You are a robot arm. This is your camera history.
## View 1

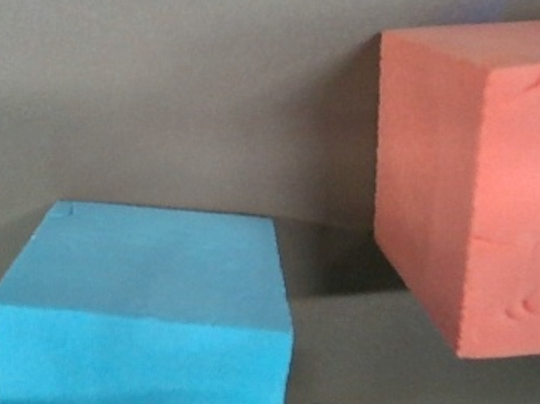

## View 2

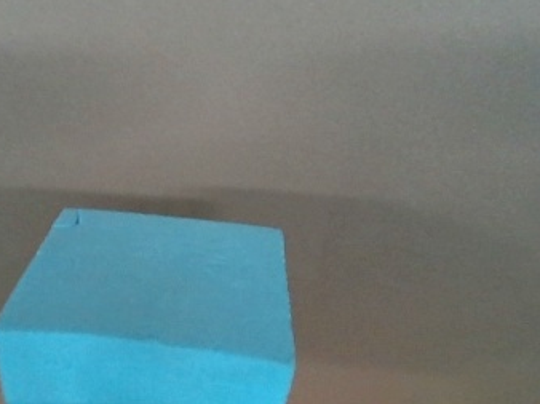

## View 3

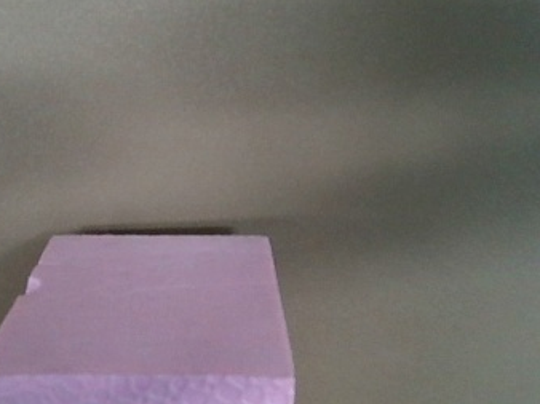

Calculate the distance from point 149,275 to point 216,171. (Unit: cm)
4.3 cm.
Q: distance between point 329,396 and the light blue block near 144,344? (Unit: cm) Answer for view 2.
15.8 cm.
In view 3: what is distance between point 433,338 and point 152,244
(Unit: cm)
10.9 cm.
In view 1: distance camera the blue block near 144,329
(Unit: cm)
11.7 cm.
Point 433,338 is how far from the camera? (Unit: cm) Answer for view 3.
21.9 cm.
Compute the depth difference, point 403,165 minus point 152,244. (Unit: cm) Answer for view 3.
3.2 cm.
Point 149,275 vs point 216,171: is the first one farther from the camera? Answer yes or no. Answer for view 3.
No.
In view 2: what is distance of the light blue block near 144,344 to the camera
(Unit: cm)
12.0 cm.
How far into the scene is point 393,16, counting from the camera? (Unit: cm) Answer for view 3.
18.0 cm.
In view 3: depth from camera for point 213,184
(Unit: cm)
18.0 cm.
